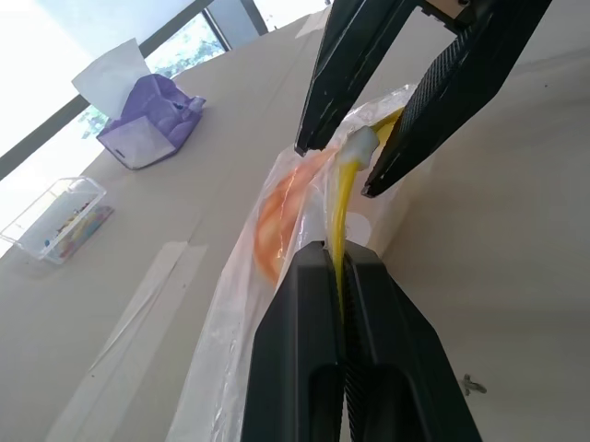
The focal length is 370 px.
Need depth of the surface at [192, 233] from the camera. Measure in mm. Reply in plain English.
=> The depth of the surface at [192, 233] is 308 mm.
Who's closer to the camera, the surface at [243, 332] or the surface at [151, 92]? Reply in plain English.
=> In this photo, of the surface at [243, 332] and the surface at [151, 92], the one closer to the camera is the surface at [243, 332].
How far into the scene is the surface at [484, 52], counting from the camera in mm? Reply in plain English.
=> As far as I can tell, the surface at [484, 52] is 85 mm from the camera.
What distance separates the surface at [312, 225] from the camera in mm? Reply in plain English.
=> The distance from the camera to the surface at [312, 225] is 109 mm.
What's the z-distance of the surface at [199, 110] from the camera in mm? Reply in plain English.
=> The depth of the surface at [199, 110] is 505 mm.
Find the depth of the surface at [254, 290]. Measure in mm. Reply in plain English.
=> The estimated depth of the surface at [254, 290] from the camera is 217 mm.
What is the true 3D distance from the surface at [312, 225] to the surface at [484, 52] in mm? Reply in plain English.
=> The straight-line distance between the surface at [312, 225] and the surface at [484, 52] is 61 mm.
